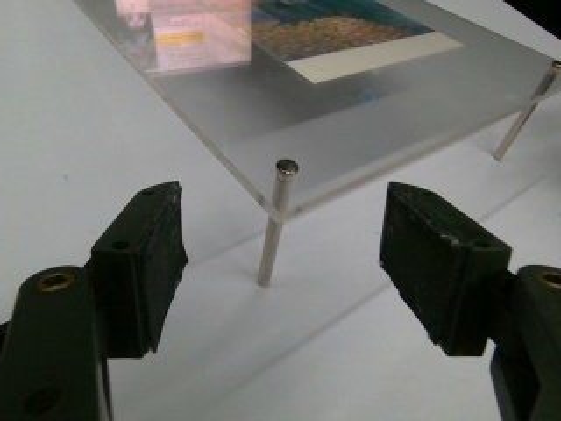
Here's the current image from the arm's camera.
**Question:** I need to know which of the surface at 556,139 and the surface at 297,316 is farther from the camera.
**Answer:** The surface at 556,139.

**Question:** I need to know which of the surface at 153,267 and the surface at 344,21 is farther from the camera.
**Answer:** The surface at 344,21.

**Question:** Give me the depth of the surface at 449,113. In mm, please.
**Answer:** 195mm.

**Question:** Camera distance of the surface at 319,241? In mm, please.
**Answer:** 201mm.

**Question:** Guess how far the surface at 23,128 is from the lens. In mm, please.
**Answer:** 190mm.

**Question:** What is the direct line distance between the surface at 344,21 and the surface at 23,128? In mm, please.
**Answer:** 199mm.

